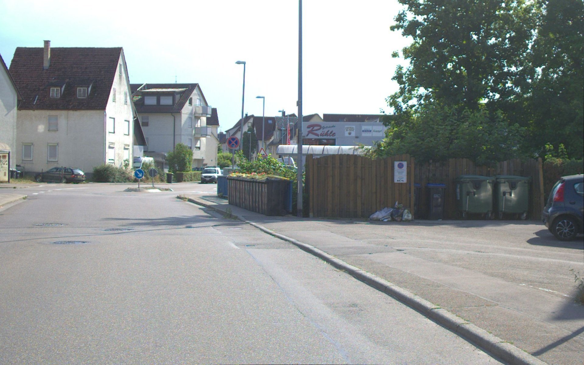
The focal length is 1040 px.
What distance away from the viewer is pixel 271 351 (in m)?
9.03

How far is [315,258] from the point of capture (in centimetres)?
1784

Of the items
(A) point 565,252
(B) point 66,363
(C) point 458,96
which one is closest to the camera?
(B) point 66,363

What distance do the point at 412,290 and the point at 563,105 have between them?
26.6 meters

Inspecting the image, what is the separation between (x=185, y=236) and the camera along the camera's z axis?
2268cm

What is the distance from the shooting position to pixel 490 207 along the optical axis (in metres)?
30.6

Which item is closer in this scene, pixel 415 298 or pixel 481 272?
pixel 415 298

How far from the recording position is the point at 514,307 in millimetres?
10924

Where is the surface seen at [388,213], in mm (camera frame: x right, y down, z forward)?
(2789, 987, 29498)

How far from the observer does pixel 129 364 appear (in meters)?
8.53

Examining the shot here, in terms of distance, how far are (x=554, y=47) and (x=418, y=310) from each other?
29539mm

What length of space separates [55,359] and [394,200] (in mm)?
21537

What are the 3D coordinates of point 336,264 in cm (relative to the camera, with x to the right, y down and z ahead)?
(74, 134, 1654)

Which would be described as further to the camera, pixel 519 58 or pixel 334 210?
pixel 519 58

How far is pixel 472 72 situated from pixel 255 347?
1335 inches

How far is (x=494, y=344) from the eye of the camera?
9.04m

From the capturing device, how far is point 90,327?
10.4 m

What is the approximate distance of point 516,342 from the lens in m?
9.10

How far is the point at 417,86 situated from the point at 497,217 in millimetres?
11931

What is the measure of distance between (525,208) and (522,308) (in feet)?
66.4

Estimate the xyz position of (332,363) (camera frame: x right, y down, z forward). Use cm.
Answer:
(34, 150, 849)

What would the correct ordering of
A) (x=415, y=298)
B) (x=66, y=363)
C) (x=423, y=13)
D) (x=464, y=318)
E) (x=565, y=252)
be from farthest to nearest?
1. (x=423, y=13)
2. (x=565, y=252)
3. (x=415, y=298)
4. (x=464, y=318)
5. (x=66, y=363)

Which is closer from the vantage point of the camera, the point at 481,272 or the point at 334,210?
the point at 481,272
